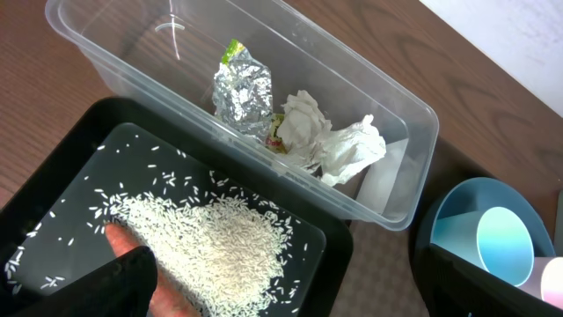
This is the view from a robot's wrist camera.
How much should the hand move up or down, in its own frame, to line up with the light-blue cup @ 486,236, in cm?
Shift 14.3 centimetres down.
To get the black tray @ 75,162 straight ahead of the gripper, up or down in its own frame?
Shift down.
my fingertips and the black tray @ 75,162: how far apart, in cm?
I'd put it at 23.5 centimetres.
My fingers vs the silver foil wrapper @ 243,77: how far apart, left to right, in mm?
Looks like 40 millimetres to the left.
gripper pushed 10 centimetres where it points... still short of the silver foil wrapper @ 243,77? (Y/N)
Y
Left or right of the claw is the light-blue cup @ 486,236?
right
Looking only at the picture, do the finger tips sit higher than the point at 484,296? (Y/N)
Y.
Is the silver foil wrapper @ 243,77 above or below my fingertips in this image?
The silver foil wrapper @ 243,77 appears above the fingertips in the image.
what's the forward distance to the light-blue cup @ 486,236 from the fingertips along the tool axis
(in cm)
17.4 centimetres in the pointing direction.
